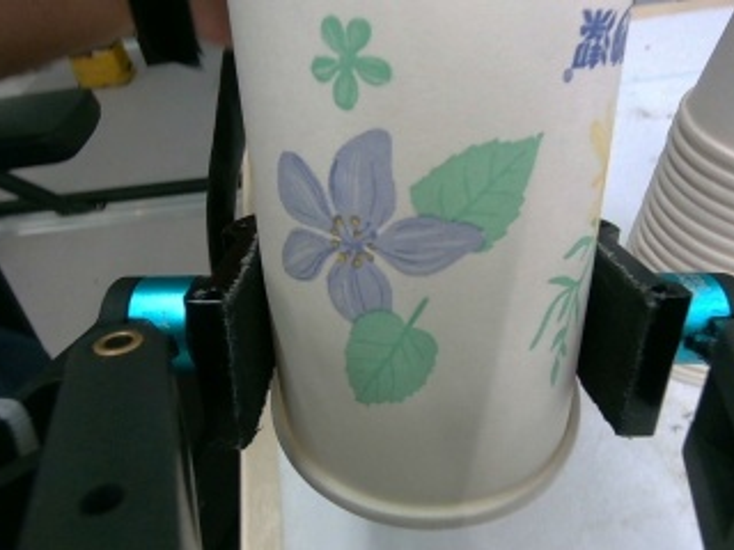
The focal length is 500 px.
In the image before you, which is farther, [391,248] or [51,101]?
[51,101]

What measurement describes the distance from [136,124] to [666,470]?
6.225ft

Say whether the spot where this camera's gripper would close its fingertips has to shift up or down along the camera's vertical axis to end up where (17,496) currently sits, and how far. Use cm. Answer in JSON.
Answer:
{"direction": "down", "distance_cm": 2.0}

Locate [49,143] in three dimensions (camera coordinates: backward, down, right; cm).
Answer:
(-32.9, -8.7, -20.9)

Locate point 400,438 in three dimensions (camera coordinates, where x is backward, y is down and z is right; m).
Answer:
(-0.084, 0.028, 0.006)

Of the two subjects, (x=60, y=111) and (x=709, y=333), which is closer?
(x=709, y=333)

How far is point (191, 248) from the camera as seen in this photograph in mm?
1251

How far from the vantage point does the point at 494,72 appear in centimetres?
6.0

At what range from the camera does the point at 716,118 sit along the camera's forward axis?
0.15m

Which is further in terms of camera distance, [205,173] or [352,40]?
[205,173]

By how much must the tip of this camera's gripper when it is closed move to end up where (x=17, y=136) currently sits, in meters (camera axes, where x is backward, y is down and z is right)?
(-0.216, -0.097, -0.240)

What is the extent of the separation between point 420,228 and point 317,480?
56mm

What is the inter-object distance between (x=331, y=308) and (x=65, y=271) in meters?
1.36

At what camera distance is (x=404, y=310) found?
0.07m

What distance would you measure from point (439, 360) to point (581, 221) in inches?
1.20

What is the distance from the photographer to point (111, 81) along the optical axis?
1.97m

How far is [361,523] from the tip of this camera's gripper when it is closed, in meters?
0.10

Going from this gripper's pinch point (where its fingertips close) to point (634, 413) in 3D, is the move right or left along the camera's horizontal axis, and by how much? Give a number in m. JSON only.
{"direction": "right", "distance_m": 0.036}

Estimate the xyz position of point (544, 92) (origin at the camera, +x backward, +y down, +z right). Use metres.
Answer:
(-0.063, -0.023, 0.023)

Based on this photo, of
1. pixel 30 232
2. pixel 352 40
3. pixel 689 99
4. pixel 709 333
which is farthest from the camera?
pixel 30 232

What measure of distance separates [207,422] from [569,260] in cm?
6.7

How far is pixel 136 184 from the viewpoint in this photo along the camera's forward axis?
144.8 centimetres

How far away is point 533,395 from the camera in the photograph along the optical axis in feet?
0.28

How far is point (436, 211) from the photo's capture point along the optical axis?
67 mm

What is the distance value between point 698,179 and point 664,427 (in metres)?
0.10

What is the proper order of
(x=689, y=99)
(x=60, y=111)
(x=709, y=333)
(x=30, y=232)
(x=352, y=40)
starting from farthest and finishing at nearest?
(x=30, y=232) → (x=60, y=111) → (x=689, y=99) → (x=709, y=333) → (x=352, y=40)

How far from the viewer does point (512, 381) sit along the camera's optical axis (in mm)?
81
